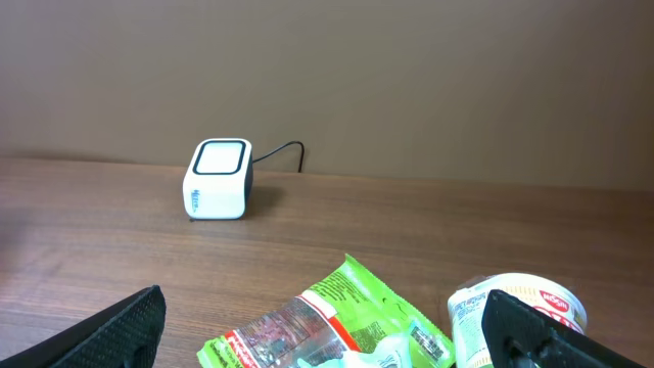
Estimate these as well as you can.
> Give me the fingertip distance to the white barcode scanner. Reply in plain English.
Measured at the fingertips, my distance to the white barcode scanner is 0.410 m.
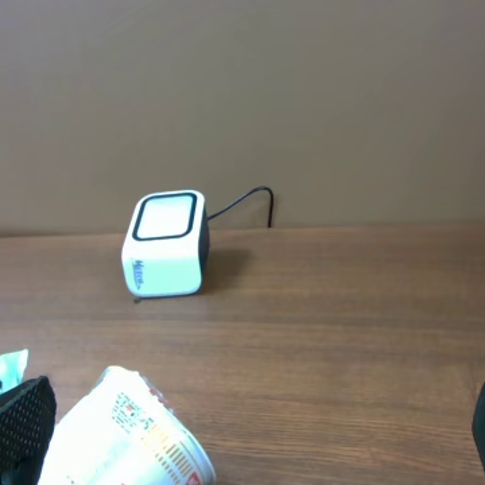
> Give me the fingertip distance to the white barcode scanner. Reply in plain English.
Measured at the fingertips, my distance to the white barcode scanner is 0.405 m.
